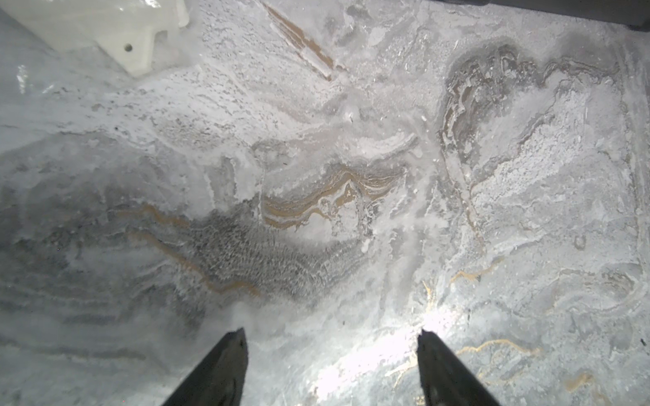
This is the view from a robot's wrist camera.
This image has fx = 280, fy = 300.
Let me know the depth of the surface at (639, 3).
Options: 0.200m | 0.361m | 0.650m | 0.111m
0.200m
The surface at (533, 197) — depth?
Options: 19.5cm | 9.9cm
19.5cm
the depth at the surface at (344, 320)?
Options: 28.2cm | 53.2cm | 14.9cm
14.9cm
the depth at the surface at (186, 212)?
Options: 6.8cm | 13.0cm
13.0cm
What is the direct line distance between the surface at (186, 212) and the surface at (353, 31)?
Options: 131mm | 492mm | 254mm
131mm
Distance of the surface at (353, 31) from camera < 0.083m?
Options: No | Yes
No
